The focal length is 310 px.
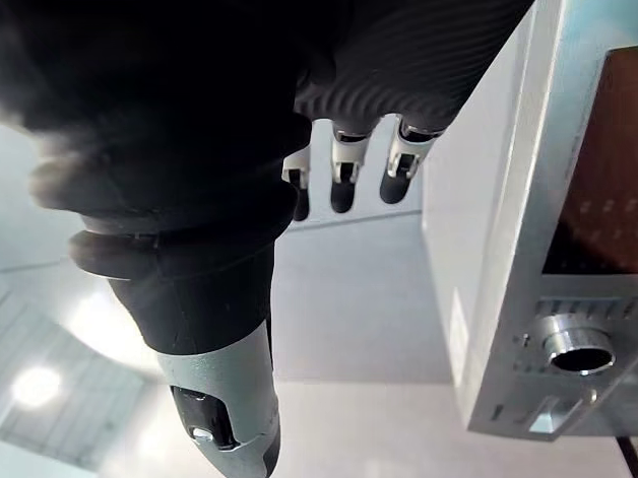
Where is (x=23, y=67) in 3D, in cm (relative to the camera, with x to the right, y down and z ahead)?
(-3.8, -2.2, 3.9)

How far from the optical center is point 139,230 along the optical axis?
0.174ft

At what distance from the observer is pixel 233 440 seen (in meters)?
0.082

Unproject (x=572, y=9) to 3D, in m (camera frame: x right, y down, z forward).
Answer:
(0.109, -0.099, 0.133)

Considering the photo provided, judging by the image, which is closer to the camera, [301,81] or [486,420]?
[301,81]

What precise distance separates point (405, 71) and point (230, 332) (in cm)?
8.0

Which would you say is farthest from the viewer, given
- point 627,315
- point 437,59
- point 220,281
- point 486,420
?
point 486,420

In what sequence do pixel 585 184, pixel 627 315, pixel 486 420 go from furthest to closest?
pixel 486 420
pixel 627 315
pixel 585 184

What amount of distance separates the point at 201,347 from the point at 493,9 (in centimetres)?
9.7

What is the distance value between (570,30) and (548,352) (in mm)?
266

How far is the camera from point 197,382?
6.9 cm

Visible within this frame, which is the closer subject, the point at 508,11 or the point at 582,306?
the point at 508,11

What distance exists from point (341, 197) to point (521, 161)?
103mm

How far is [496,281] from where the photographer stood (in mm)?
247

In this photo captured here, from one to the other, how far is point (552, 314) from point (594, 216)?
0.099 metres

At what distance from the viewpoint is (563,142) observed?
6.22 inches

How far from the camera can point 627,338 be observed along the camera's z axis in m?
0.258

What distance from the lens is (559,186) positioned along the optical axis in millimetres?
174

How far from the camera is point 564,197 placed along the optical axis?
178mm

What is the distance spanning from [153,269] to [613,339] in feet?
1.175

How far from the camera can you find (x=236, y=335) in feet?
0.221

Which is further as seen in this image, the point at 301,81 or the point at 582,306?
the point at 582,306

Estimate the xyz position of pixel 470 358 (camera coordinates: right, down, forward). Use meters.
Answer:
(0.189, 0.149, 0.379)
